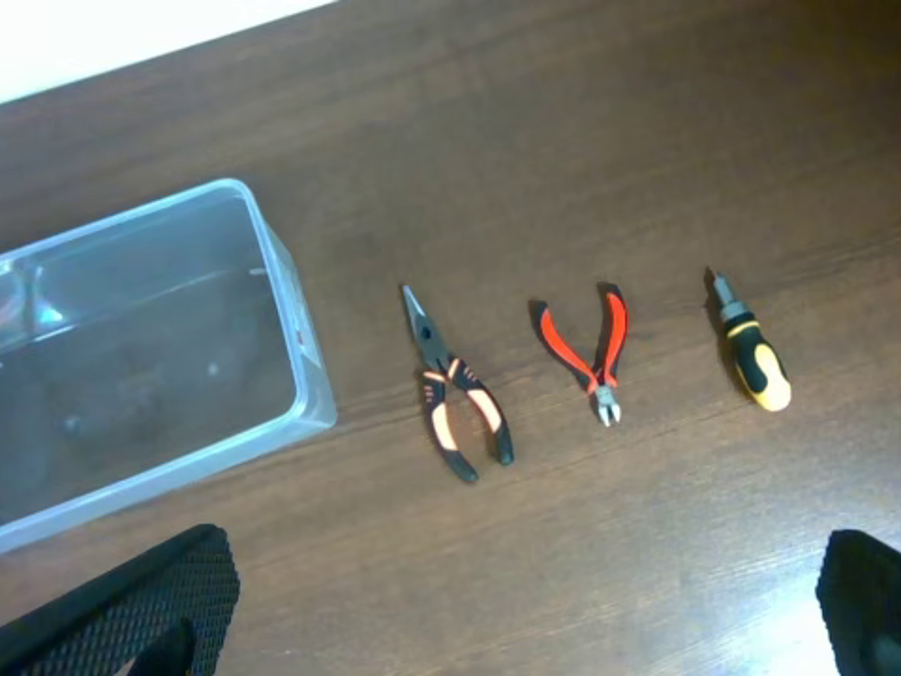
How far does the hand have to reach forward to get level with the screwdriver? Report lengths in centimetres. Estimated 33.5 centimetres.
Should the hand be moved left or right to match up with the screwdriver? Right!
